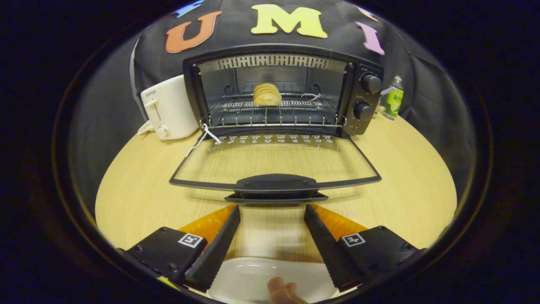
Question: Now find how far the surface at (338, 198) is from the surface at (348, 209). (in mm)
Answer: Straight line: 22 millimeters.

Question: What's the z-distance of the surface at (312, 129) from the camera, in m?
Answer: It's roughly 0.251 meters from the lens.

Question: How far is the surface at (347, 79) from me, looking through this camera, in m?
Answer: Somewhere near 0.162 meters.

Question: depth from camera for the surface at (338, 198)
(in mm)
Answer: Roughly 147 millimeters.

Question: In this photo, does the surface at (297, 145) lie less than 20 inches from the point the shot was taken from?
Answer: yes

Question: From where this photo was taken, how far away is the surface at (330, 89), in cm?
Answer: 22.5 centimeters or so.

